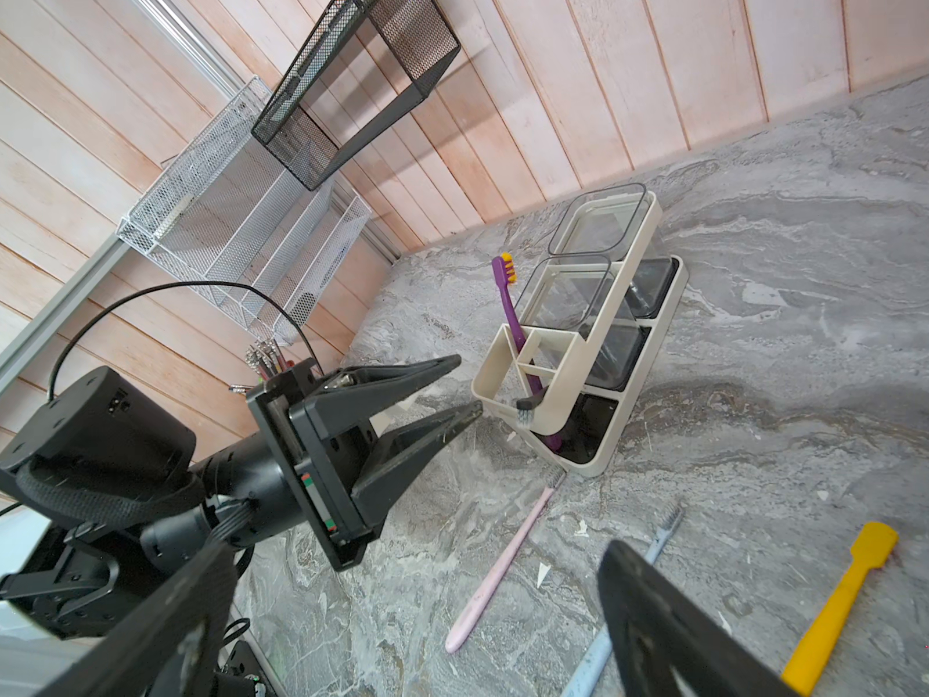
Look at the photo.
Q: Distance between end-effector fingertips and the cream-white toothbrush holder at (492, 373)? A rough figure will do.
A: 29 centimeters
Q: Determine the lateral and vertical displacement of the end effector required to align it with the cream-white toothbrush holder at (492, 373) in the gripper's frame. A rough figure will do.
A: 7 centimeters to the right, 10 centimeters down
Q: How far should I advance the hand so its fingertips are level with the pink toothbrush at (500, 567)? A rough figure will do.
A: 18 centimeters
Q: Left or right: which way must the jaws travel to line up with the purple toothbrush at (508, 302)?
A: Right
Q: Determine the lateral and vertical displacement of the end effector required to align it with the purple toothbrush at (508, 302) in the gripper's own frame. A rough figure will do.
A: 8 centimeters to the right, 4 centimeters down
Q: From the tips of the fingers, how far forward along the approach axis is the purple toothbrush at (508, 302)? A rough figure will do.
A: 27 centimeters
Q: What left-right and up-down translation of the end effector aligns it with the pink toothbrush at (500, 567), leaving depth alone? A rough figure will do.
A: 7 centimeters to the right, 25 centimeters down
